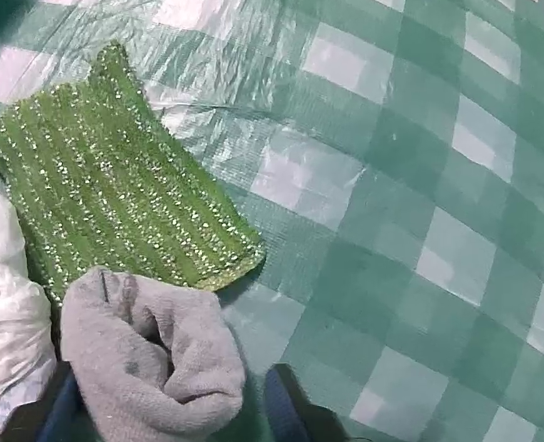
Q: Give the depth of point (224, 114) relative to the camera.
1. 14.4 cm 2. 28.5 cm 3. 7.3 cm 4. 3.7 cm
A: 1
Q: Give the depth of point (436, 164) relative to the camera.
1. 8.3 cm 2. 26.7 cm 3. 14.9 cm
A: 3
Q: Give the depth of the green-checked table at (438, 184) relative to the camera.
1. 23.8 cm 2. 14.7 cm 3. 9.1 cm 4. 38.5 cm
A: 2
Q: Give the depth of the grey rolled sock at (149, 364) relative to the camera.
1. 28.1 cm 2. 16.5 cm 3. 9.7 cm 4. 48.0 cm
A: 3
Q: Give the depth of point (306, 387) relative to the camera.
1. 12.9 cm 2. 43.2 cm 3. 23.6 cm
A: 1
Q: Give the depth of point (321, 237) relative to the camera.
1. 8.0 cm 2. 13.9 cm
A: 2
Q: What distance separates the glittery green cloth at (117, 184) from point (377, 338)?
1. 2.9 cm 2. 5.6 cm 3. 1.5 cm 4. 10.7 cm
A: 4
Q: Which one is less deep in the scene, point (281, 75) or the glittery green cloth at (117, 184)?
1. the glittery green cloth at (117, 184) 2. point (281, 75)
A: 1
